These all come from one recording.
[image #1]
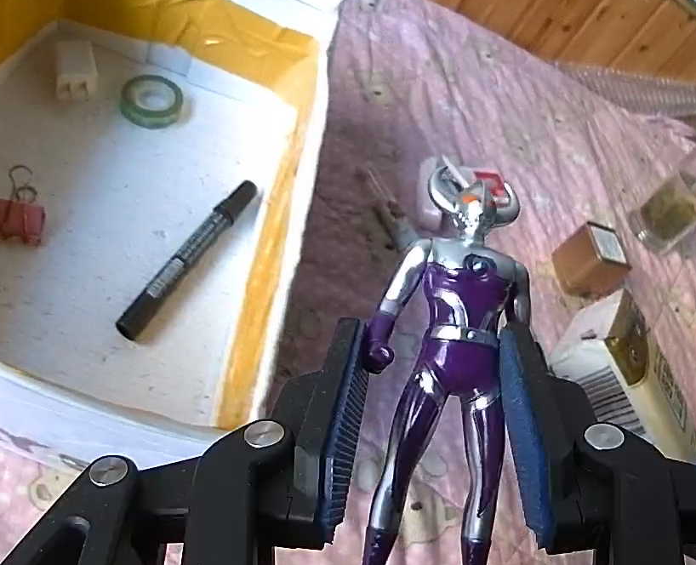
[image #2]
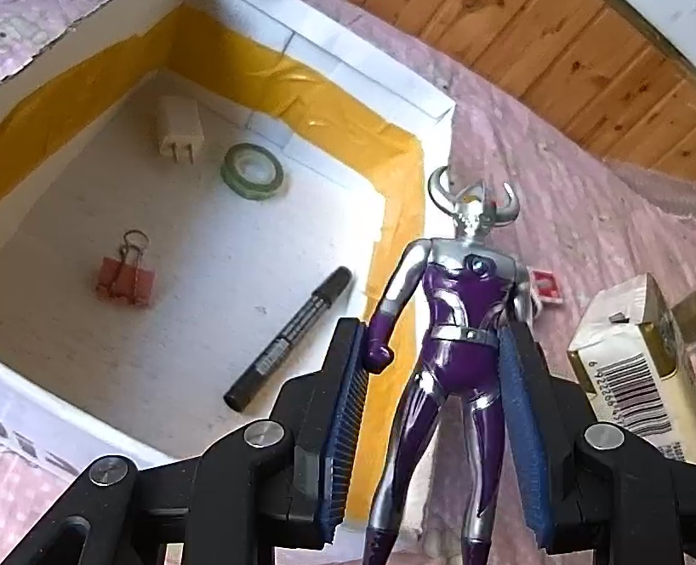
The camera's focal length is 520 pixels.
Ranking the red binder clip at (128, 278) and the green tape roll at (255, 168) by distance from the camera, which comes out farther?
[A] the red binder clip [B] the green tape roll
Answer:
[B] the green tape roll
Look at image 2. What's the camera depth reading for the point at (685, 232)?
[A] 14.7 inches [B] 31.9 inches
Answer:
[B] 31.9 inches
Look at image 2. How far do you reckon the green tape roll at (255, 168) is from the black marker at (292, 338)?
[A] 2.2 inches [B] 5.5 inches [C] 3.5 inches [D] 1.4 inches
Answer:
[B] 5.5 inches
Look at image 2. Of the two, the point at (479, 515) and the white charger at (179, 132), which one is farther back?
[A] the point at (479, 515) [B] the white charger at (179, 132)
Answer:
[B] the white charger at (179, 132)
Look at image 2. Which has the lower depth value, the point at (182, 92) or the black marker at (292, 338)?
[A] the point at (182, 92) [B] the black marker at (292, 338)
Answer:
[B] the black marker at (292, 338)
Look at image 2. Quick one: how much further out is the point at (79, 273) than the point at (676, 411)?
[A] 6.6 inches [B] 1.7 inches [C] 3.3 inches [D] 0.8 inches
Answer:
[A] 6.6 inches
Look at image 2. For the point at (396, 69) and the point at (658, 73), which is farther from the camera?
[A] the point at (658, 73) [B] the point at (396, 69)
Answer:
[A] the point at (658, 73)
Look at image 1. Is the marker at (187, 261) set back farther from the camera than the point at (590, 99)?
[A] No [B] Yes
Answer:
[A] No
